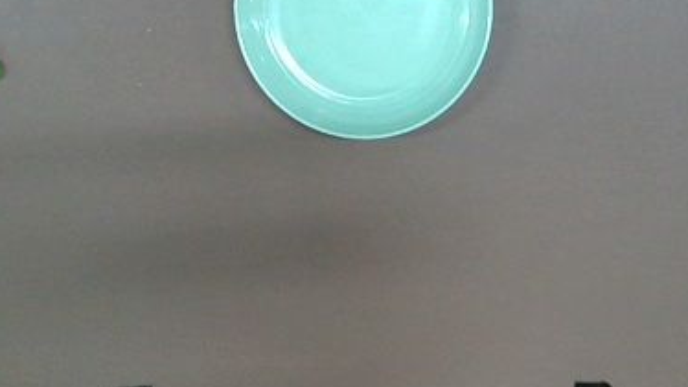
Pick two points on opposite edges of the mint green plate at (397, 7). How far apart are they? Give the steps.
Physical span ≈ 19.7 cm
Edges: (236, 7), (492, 7)
Span in pixels = 492 - 236 = 256 px
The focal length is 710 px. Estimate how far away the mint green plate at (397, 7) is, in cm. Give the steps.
Distance = focal length × physical span / span in pixels = 710 × 19.7 / 256 = 54.6 cm
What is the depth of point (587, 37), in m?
0.571
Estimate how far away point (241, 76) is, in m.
0.580
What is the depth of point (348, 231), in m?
0.599
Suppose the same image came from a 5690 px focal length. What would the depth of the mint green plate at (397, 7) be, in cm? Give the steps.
Distance = focal length × physical span / span in pixels = 5690 × 19.7 / 256 = 437.9 cm
